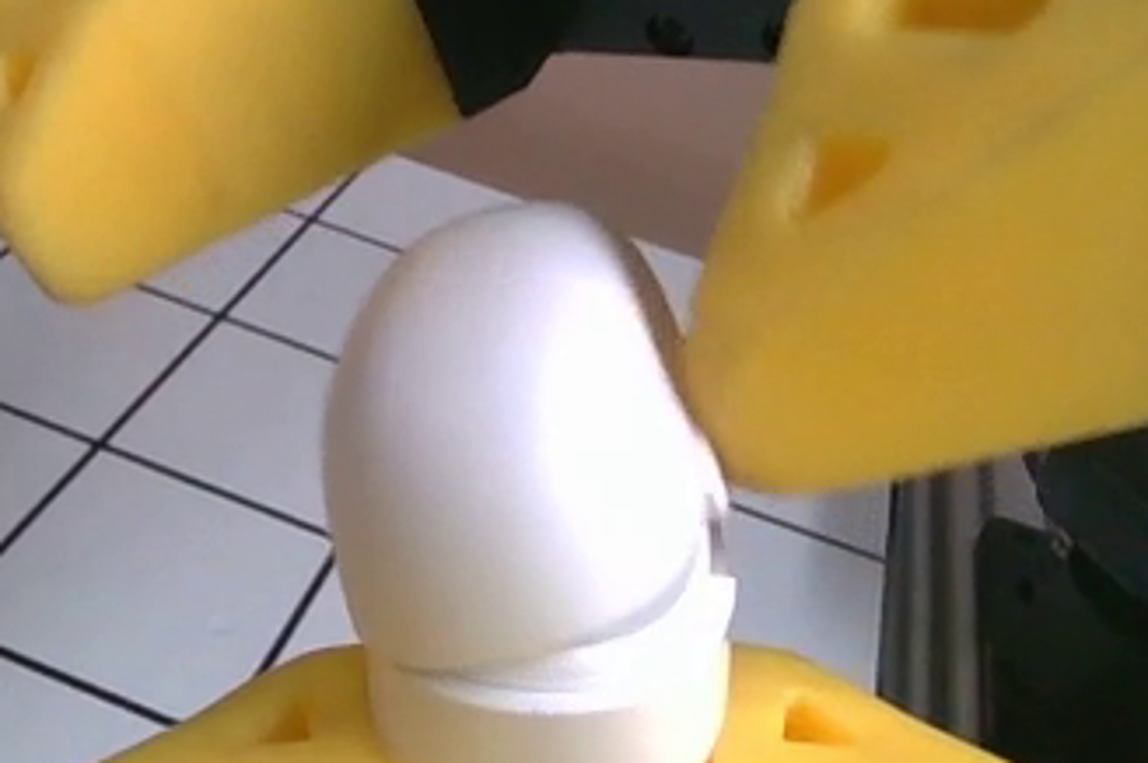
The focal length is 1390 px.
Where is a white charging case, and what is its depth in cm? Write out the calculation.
Position in the image: (519, 579)
Endpoints: (368, 660), (733, 591)
Size in pixels = sqrt((733 - 368)^2 + (660 - 591)^2) = 371 px
Real size: about 2.0 cm
Distance from the camera = focal length * real size / size in pixels = 1390 * 2.0 / 371 = 7.5 cm
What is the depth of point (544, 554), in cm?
6.8
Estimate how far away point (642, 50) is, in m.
0.17
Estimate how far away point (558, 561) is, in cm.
6.8
